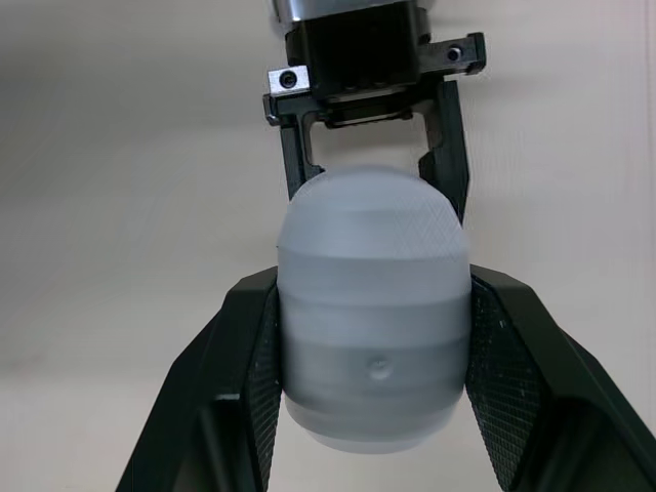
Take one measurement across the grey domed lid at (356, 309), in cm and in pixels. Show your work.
Real span ≈ 3.9 cm
Edges: (281, 315), (469, 302)
Apparent span = sqrt((469 - 281)^2 + (315 - 302)^2) = 188 px
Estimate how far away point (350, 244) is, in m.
0.076
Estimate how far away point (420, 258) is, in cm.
7.7
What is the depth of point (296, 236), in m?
0.081
